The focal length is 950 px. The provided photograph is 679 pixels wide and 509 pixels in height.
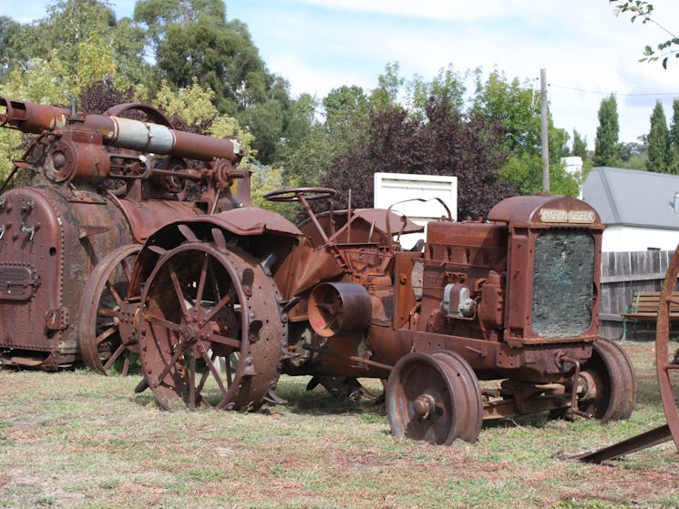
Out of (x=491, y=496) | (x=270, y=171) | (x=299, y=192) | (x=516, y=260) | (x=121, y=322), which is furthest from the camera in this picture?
(x=270, y=171)

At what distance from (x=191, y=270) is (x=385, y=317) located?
177cm

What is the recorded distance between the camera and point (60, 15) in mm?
37812

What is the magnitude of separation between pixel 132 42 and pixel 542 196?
38175 mm

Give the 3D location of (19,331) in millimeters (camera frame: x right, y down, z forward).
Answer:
(-3450, 835, 10195)

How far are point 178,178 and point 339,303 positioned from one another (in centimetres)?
561

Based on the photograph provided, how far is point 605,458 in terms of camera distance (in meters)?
5.31

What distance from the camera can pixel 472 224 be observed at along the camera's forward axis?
657 centimetres

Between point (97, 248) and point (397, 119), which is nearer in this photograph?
point (97, 248)

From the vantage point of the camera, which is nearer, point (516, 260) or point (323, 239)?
point (516, 260)

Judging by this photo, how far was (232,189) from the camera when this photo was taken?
11453 mm

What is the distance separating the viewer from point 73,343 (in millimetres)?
10125

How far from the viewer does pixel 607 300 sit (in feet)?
55.9

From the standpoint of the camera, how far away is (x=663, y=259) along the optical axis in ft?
58.7

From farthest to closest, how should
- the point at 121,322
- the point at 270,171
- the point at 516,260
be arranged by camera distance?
1. the point at 270,171
2. the point at 121,322
3. the point at 516,260

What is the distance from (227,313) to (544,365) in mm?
2591

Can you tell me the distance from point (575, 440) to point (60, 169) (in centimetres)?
657

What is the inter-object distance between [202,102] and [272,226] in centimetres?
1991

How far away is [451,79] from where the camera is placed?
1296 inches

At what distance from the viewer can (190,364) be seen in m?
7.24

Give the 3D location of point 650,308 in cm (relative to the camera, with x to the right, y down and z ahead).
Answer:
(517, 89, 1573)

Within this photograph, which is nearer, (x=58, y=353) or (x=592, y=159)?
(x=58, y=353)

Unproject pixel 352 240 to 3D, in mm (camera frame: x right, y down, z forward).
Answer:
(117, -125, 8656)
